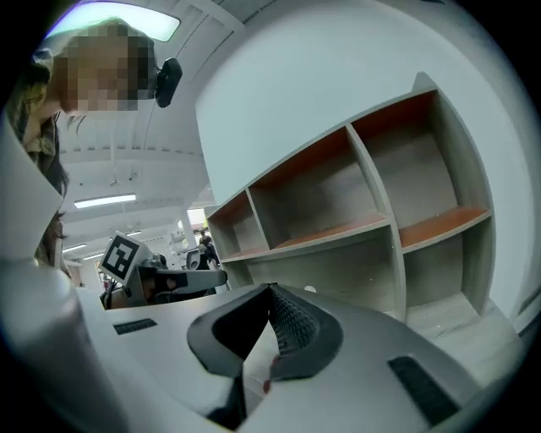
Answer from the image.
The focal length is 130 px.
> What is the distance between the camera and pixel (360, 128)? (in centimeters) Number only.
21.7
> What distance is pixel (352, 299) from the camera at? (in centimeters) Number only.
35.7
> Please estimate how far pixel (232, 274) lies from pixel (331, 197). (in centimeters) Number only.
53.4
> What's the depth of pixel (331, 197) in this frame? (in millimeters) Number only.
363
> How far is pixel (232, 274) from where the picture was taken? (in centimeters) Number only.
57.1
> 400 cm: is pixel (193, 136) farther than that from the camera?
no
